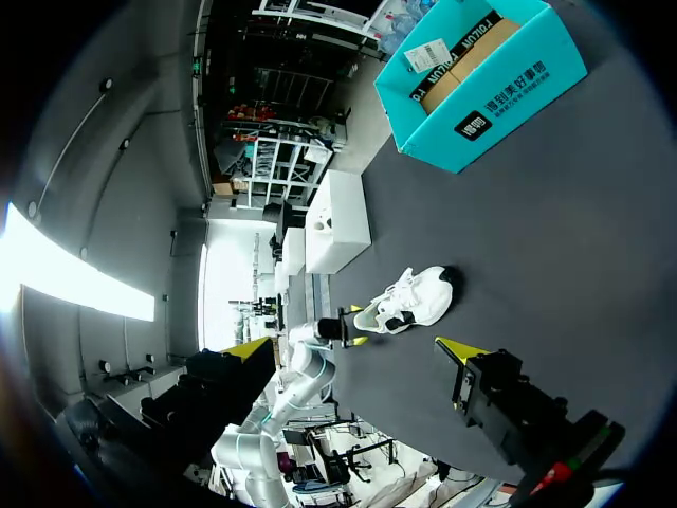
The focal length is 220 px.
Prompt: which one closer to camera, point column 203, row 273 or the sneaker at column 407, row 298?
Response: The sneaker at column 407, row 298

Prompt: Which of point column 389, row 131 and point column 337, row 392 is at the greater distance from the camera?
Response: Point column 389, row 131

Prompt: What's the range from the camera to point column 255, row 280?
Response: About 3.94 m

Prompt: Quick one: point column 262, row 200 nearer the lens than point column 348, row 108? Yes or no?
Response: No

Prompt: Quick one: depth of point column 281, row 200?
Response: About 4.84 m

